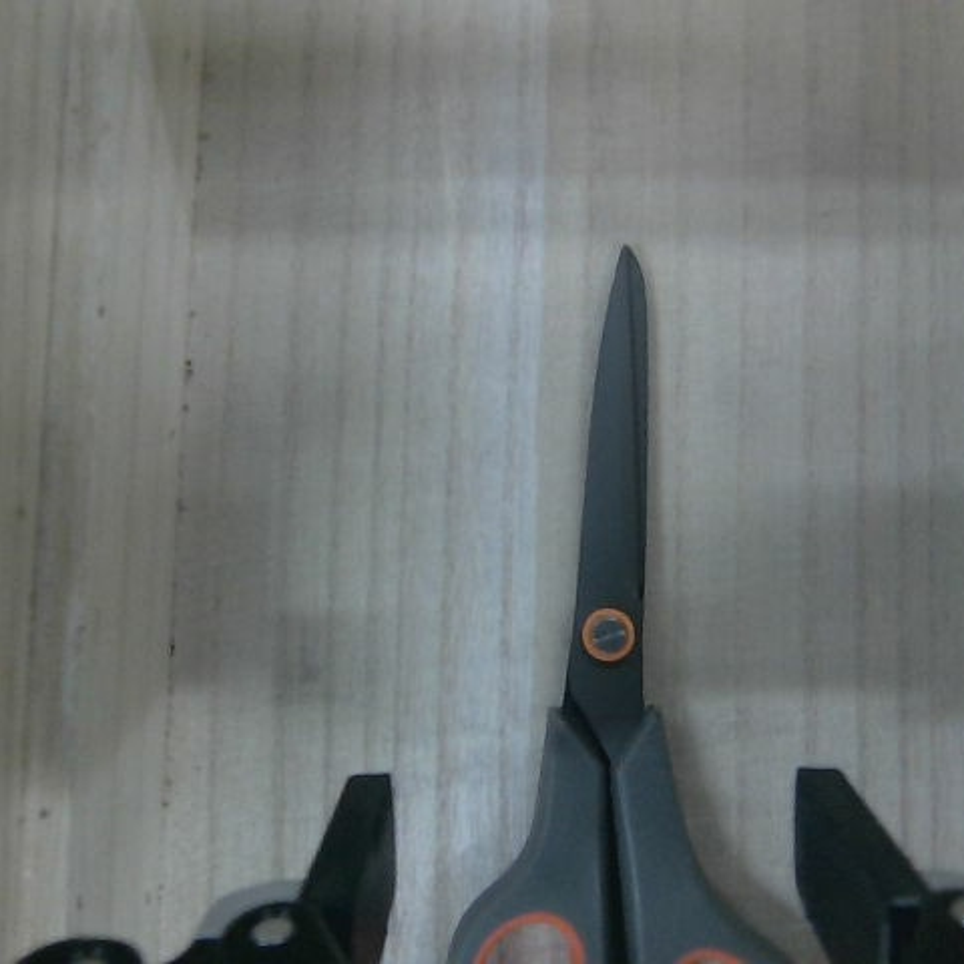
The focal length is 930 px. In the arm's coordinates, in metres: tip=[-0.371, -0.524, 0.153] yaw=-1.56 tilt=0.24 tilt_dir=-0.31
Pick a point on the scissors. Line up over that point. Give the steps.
Scissors: at (607, 872)
Going straight down, the gripper lands at: (572, 790)
Offset right in the image ≈ 0.006 m
Offset up in the image ≈ -0.016 m
Image right, in the arm's axes = (cos(yaw), sin(yaw)) = (cos(-1.56), sin(-1.56)) = (0.011, -1.000)
Image up, in the arm's axes = (-sin(yaw), cos(yaw)) = (1.000, 0.011)
Move = offset right * image right + offset up * image up = 0.006 * (0.011, -1.000) + (-0.016) * (1.000, 0.011) = (-0.016, -0.006) m
Goal = tip + move = (-0.371, -0.524) + (-0.016, -0.006) = (-0.387, -0.530) m
Length of the move = sqrt((-0.016)^2 + (-0.006)^2) = 0.017 m
Lined up already (within 0.02 m)? 0.017 < 0.02, so yes
